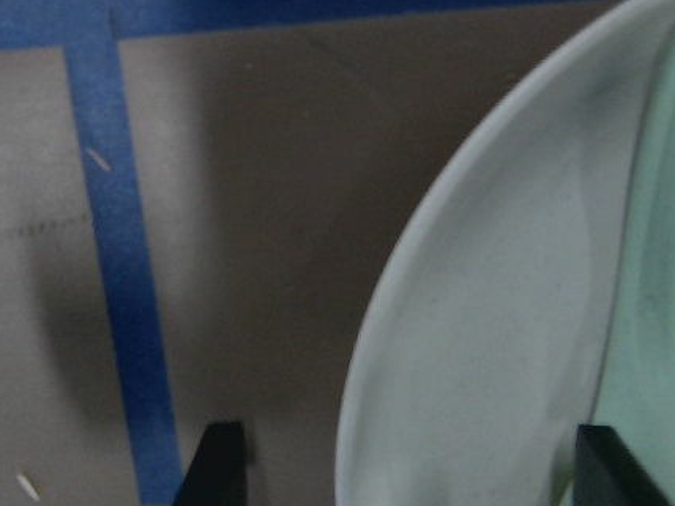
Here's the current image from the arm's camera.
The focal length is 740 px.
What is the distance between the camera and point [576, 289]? 0.170 m
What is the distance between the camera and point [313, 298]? 0.170 m
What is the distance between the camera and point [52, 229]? 0.156 m
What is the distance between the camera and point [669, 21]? 0.145 m
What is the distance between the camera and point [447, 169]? 0.153 m
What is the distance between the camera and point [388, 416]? 0.169 m
